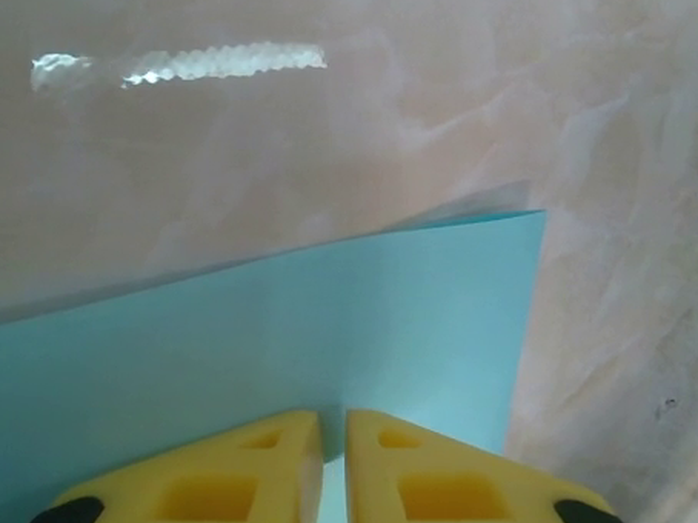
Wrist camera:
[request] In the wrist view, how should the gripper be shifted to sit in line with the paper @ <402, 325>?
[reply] Move the gripper 1.2 centimeters to the right and 1.4 centimeters up.
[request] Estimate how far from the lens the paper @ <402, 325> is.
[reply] 9.7 centimeters.
